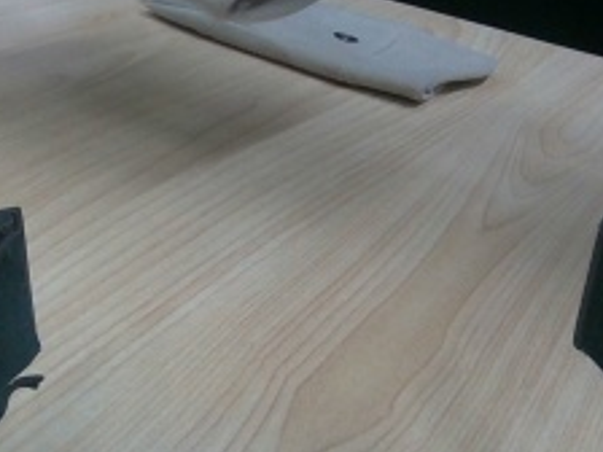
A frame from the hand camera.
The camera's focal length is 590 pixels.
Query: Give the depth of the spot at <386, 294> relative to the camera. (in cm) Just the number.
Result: 19.4
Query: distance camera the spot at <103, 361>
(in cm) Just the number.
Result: 15.7
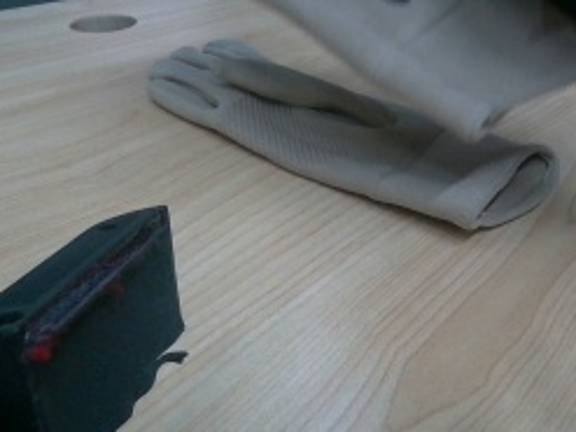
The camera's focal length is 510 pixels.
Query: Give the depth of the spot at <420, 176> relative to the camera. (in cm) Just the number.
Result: 22.4
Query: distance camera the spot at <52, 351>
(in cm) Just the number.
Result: 6.7
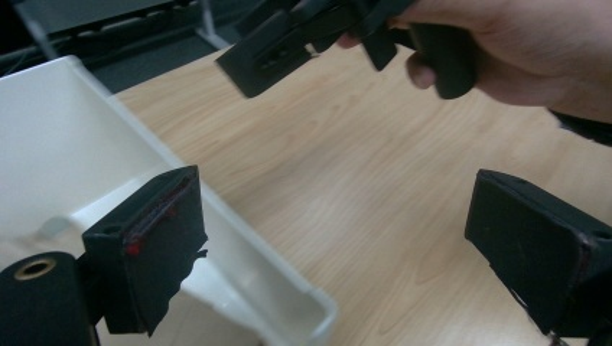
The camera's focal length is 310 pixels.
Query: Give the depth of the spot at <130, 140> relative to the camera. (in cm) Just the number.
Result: 24.4
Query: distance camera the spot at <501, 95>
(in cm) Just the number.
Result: 18.7
